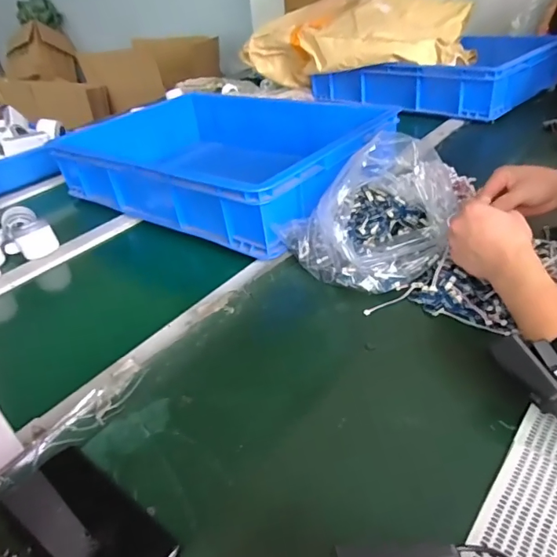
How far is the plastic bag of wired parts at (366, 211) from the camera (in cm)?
63.1
